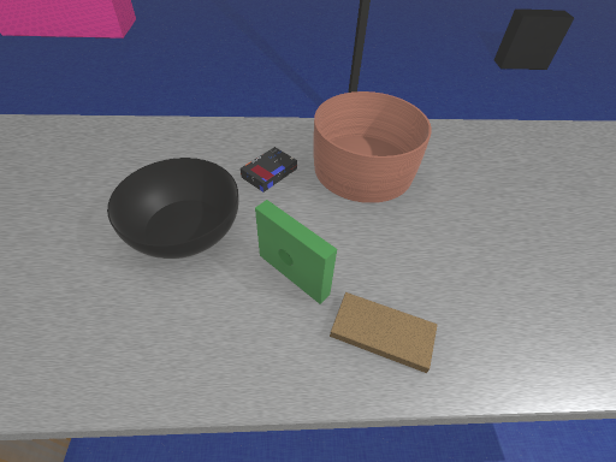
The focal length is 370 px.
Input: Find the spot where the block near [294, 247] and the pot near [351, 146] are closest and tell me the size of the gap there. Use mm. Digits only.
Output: 150
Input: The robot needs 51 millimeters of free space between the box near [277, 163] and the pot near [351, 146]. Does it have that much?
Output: No.
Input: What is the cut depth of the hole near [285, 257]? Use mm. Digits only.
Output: 11
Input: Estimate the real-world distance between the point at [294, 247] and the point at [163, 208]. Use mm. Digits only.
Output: 255
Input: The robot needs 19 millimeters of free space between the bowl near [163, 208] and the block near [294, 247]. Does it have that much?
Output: Yes.
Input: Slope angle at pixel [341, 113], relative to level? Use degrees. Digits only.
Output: 89
